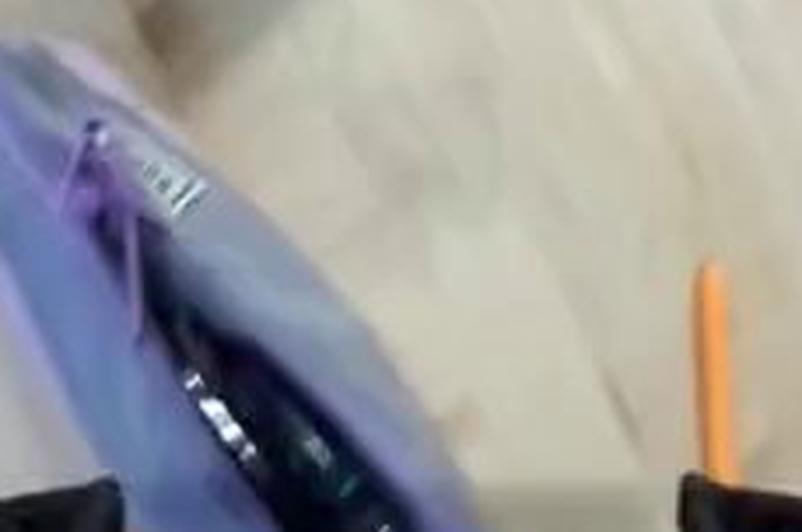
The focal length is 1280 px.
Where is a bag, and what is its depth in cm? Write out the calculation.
Location: (246, 414)
Opposite edges: (84, 436), (311, 266)
Apparent span = √((311 − 84)² + (436 − 266)²) = 284 px
Actual span ≈ 8.1 cm
Distance = focal length × actual span / apparent span = 1280 × 8.1 / 284 = 36.5 cm
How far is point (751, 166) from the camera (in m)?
0.45
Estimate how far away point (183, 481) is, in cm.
33.8
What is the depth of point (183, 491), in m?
0.34
